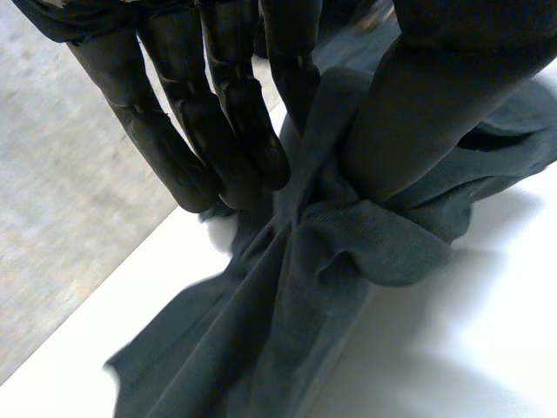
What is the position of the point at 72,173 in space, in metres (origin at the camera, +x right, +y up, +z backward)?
(-0.352, 0.065, -0.578)

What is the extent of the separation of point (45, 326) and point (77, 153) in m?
0.297

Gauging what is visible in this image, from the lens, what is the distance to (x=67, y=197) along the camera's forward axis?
576 mm

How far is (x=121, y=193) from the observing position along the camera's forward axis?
63.2 cm

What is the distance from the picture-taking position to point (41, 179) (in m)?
0.548

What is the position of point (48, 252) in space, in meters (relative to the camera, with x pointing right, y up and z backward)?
(-0.386, -0.069, -0.566)

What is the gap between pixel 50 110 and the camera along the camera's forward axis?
55.1 cm

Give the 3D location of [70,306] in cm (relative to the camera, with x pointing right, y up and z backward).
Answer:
(-36.5, -16.5, -59.4)

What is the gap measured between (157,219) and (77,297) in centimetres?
19.5

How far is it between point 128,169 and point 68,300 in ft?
0.833

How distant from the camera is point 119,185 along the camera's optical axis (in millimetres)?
629

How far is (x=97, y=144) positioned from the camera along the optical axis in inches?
23.64

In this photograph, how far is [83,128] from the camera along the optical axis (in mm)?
586

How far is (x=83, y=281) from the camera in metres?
0.607

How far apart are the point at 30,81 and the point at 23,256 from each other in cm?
27.8

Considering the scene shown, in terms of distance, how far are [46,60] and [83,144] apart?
0.141m

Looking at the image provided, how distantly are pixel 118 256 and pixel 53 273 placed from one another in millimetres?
106

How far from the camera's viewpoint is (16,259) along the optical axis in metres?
0.537
